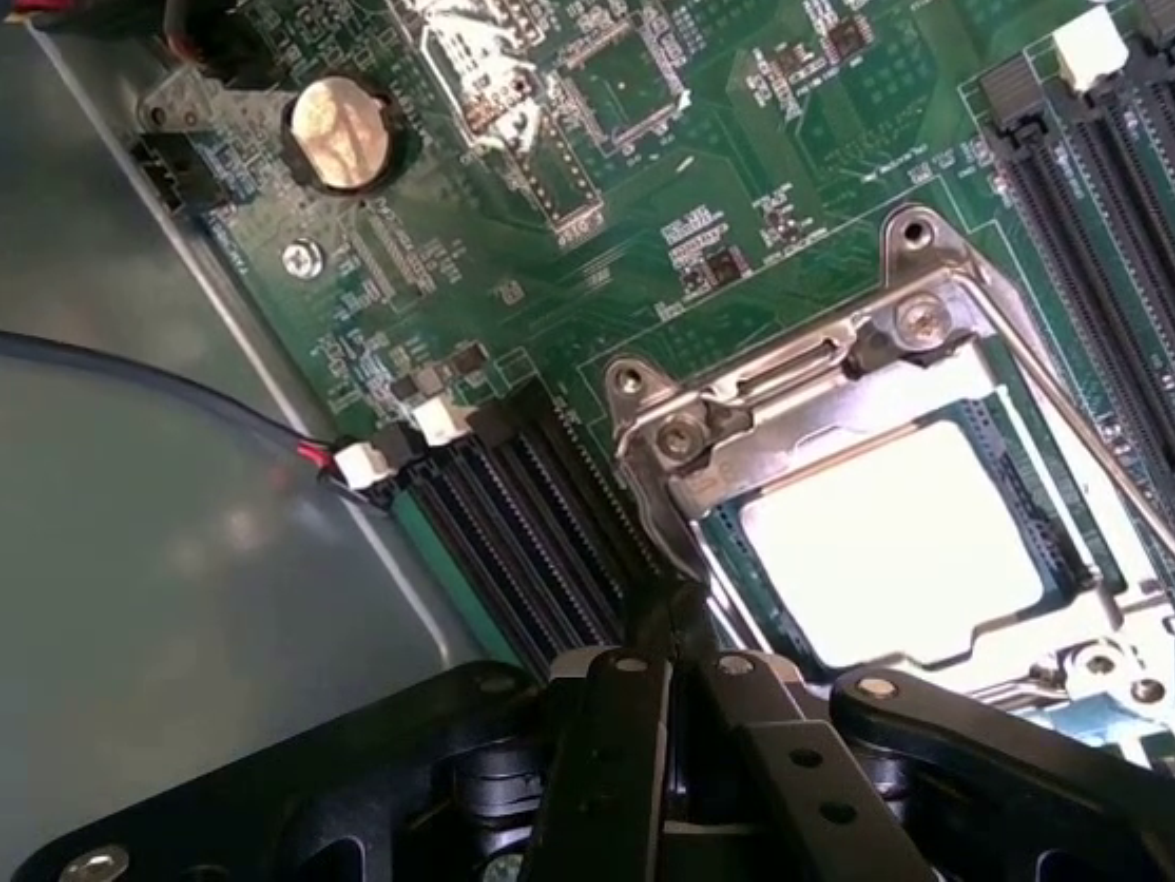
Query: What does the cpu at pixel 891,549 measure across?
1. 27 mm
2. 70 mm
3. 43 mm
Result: 3.
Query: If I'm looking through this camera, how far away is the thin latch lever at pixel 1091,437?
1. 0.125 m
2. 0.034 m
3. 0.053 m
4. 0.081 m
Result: 1.
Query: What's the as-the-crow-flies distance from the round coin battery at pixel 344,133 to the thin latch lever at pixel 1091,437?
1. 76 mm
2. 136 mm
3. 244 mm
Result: 2.
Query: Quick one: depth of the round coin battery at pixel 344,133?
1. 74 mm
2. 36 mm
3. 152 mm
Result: 3.
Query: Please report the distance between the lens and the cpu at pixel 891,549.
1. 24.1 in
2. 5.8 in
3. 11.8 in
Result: 2.
